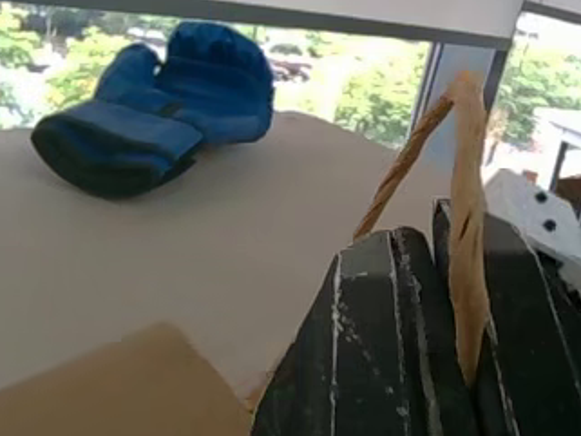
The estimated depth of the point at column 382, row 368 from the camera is 2.4in.
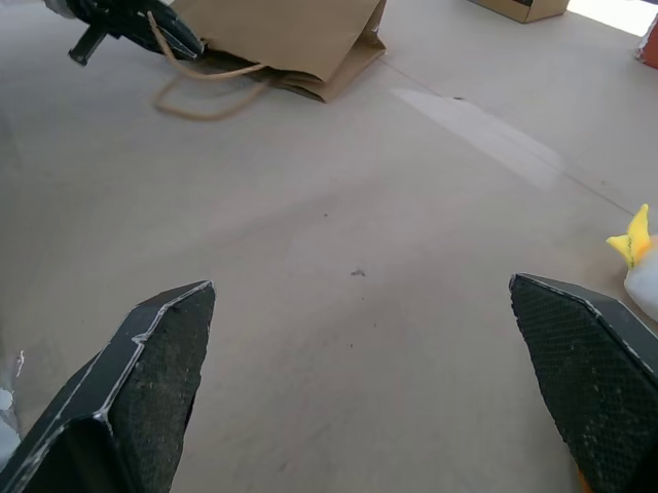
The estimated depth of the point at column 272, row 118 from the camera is 13.0in.
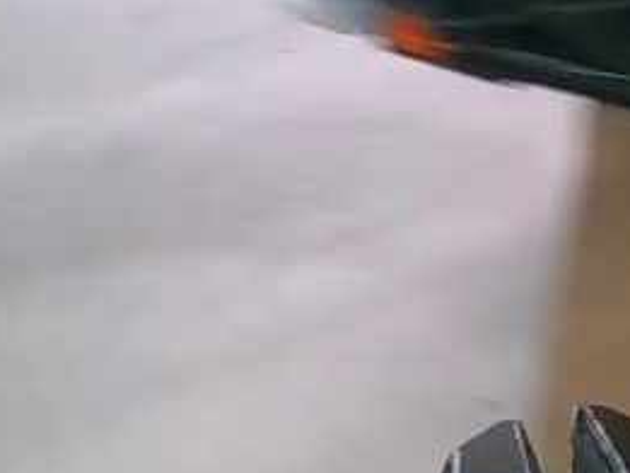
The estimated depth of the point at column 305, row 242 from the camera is 9.1in.
